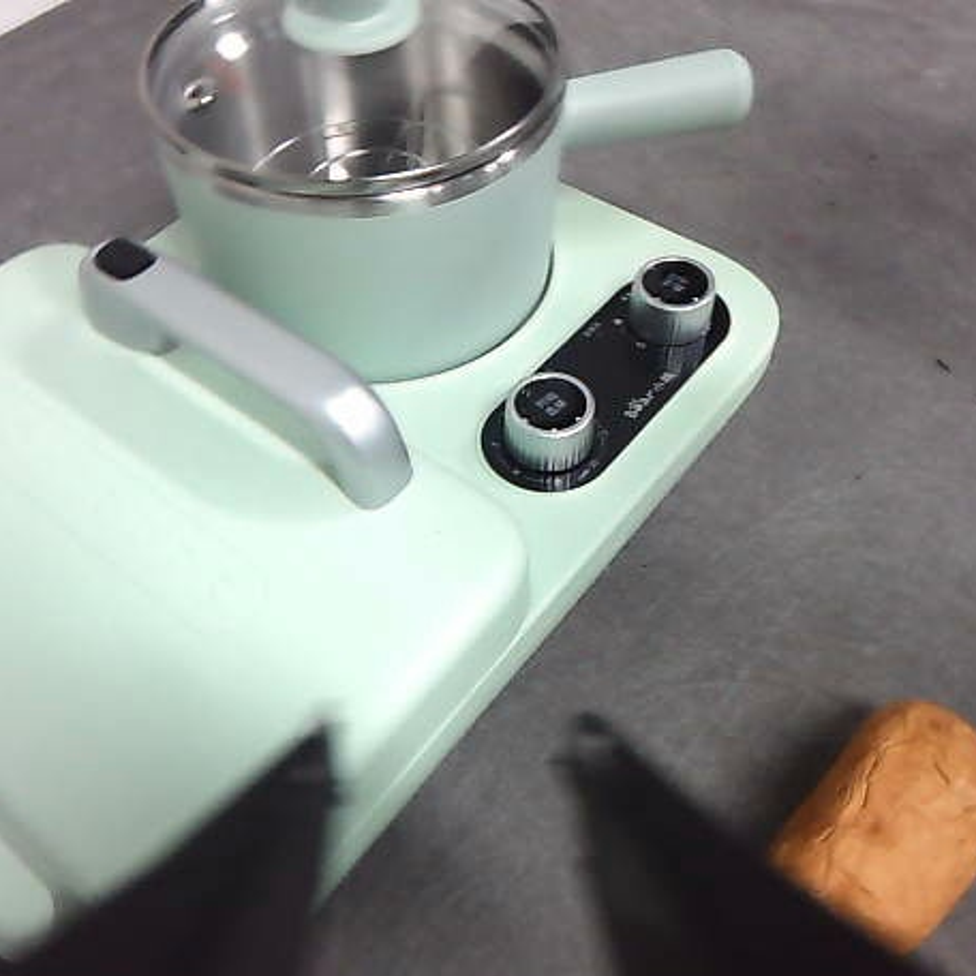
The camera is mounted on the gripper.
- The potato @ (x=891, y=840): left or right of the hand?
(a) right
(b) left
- (a) right
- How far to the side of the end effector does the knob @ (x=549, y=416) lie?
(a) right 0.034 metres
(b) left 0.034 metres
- (a) right 0.034 metres
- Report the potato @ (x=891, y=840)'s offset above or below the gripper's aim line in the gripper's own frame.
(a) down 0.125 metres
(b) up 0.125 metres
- (a) down 0.125 metres
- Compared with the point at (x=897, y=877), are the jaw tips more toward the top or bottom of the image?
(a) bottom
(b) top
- (b) top
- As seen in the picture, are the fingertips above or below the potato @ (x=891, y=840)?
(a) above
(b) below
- (a) above
